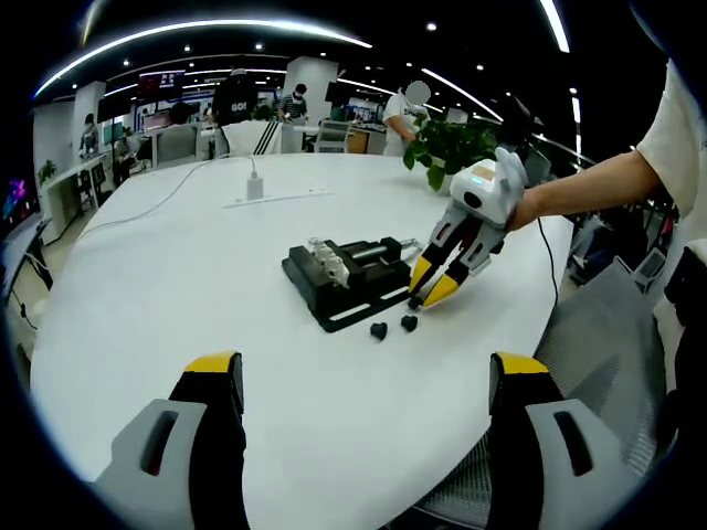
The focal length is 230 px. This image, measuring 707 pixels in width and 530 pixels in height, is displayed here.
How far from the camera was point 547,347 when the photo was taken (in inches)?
9.62

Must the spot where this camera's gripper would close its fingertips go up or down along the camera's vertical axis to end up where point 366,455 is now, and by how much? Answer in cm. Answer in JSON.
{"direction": "down", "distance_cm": 9.3}

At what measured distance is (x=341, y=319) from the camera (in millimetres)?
245

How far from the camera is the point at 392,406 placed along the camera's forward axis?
0.563 ft

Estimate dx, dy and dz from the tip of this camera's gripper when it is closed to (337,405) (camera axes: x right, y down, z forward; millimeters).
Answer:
(-23, 66, 51)

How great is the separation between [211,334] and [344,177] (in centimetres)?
68.7

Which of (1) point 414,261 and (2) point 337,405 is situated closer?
(2) point 337,405

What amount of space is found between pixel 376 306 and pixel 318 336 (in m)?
0.08

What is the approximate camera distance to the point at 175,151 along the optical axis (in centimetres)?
133.9

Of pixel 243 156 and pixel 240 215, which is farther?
pixel 243 156

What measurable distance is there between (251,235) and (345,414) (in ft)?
1.04

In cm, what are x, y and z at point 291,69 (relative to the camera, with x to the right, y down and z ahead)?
(-172.6, -463.2, 417.1)

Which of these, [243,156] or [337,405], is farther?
[243,156]

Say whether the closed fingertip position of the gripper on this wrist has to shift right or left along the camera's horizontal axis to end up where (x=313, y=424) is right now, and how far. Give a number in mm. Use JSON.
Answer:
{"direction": "left", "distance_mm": 42}

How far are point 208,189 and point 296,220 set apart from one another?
0.34 meters

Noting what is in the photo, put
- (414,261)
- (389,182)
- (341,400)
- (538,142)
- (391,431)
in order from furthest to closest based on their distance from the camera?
(538,142) → (389,182) → (414,261) → (341,400) → (391,431)

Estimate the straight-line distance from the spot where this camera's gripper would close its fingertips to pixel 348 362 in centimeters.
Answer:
10.1

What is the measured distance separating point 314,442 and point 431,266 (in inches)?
8.93

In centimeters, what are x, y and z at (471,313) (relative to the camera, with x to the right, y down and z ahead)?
(15.0, 7.6, 28.9)

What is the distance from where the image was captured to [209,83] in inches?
129.17

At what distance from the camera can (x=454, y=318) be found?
0.28 meters

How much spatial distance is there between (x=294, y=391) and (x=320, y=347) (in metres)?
0.06

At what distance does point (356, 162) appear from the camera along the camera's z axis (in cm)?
104.5

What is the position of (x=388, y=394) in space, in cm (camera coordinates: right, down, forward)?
(2.4, 12.2, 18.1)

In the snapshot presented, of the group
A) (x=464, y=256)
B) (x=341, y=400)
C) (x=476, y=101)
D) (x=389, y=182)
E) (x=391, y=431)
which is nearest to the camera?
(x=391, y=431)

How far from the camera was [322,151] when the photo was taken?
3114 millimetres

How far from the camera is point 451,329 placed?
25.9cm
